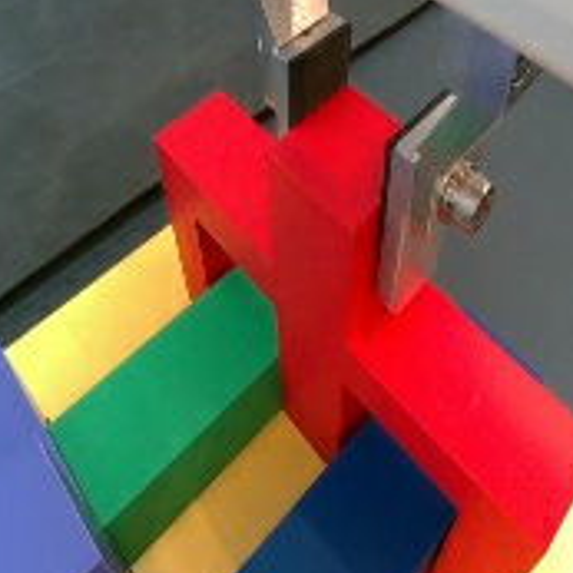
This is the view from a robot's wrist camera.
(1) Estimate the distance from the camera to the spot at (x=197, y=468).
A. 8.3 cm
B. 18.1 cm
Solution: B
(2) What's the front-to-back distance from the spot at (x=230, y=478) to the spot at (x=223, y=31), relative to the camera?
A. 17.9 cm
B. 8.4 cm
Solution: A
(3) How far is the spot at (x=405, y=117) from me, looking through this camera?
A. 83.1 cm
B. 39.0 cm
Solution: B
